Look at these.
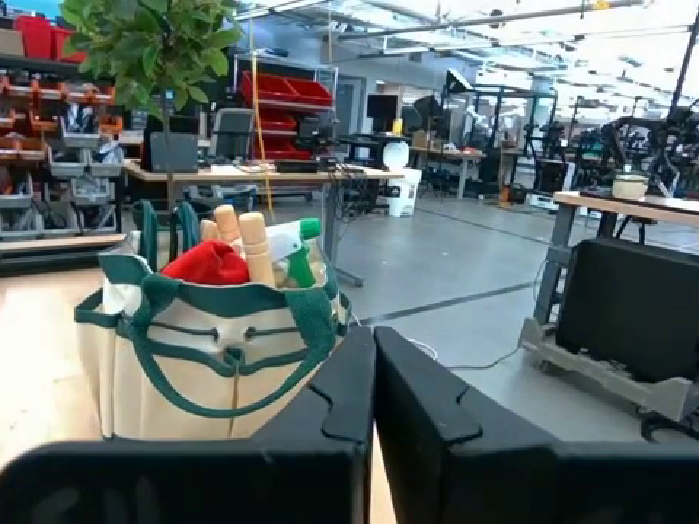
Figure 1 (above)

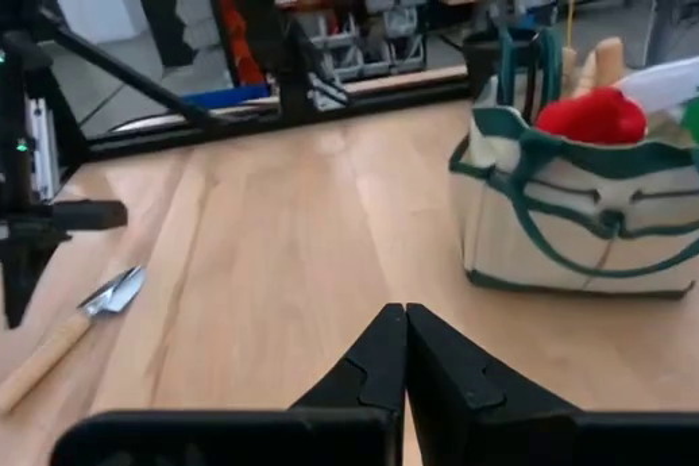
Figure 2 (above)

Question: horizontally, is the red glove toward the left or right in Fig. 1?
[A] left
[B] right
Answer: A

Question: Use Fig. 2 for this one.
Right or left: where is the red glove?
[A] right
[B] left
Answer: A

